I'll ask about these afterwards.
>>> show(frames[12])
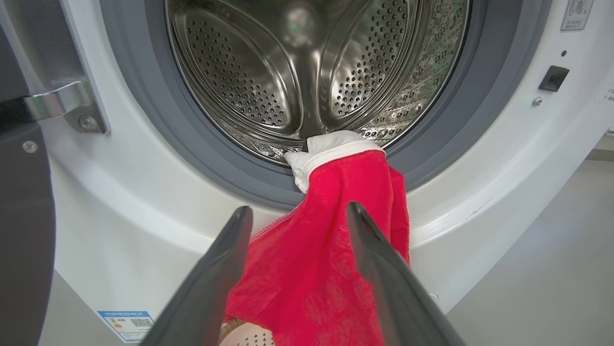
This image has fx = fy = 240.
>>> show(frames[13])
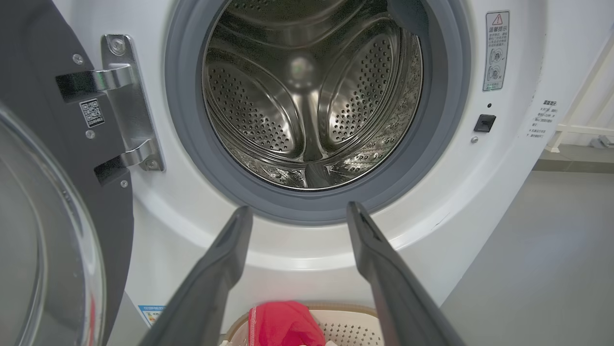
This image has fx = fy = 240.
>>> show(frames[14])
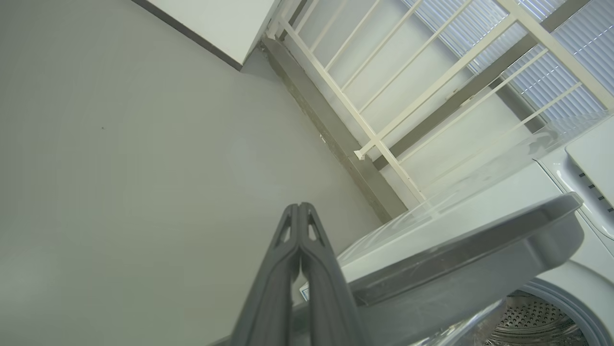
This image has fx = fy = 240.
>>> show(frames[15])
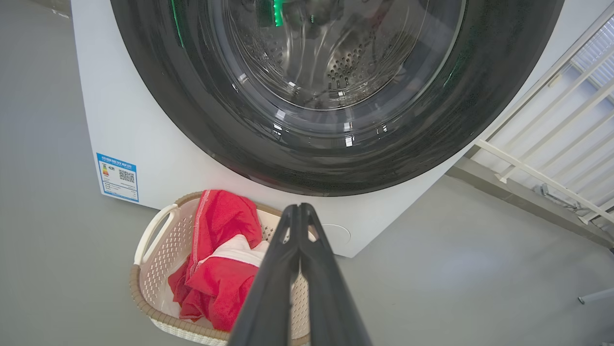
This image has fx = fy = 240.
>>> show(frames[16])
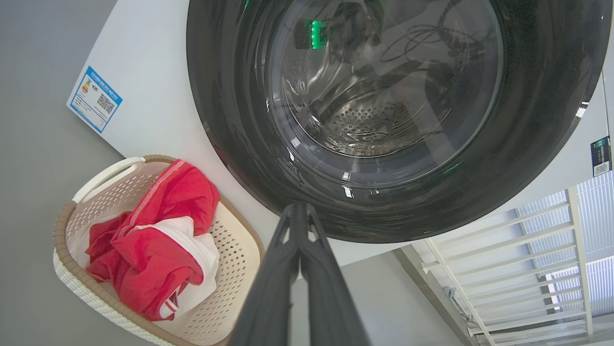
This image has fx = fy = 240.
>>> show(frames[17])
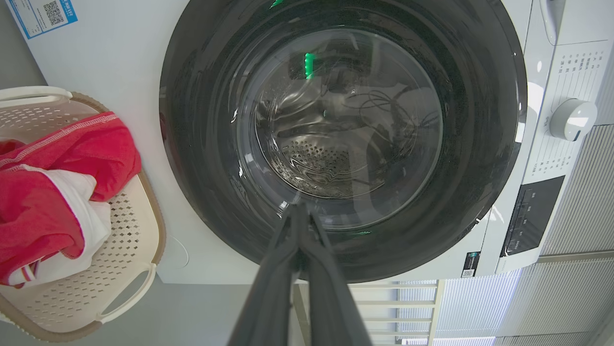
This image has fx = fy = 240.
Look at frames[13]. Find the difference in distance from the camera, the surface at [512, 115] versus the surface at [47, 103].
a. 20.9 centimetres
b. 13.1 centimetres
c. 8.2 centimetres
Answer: b. 13.1 centimetres
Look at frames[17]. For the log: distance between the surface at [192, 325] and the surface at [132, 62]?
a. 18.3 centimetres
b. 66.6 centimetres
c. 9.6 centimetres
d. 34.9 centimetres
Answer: b. 66.6 centimetres
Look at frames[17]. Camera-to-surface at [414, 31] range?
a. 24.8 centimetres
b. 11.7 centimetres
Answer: a. 24.8 centimetres
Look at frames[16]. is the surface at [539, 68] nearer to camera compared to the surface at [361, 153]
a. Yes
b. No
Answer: a. Yes
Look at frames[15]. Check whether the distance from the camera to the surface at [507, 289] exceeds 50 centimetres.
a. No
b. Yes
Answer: b. Yes
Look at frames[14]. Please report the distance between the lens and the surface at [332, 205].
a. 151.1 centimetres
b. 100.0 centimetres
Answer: b. 100.0 centimetres
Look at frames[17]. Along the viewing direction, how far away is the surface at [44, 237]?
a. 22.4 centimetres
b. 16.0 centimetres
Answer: a. 22.4 centimetres
